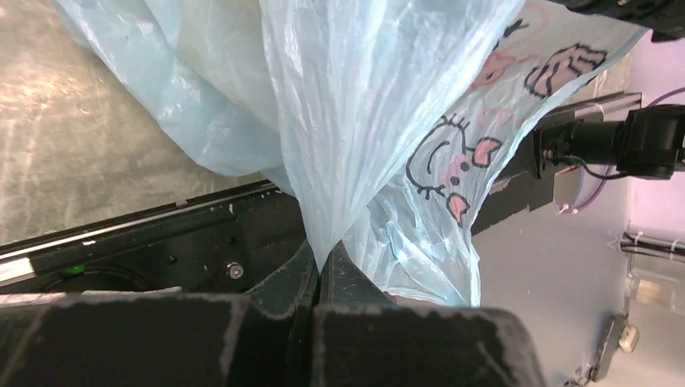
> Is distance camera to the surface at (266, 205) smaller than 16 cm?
No
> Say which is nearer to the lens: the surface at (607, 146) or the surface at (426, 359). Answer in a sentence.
The surface at (426, 359) sits closer.
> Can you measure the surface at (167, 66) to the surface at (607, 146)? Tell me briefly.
approx 51.8 cm
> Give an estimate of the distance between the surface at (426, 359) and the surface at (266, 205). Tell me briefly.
Straight line: 24.6 cm.
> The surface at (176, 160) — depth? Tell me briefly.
Roughly 23.0 cm.
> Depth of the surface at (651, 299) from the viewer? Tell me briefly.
Maybe 77.3 cm.
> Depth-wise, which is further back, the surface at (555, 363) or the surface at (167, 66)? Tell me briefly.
The surface at (555, 363), by depth.
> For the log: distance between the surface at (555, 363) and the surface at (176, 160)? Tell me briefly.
Just about 69.8 cm.
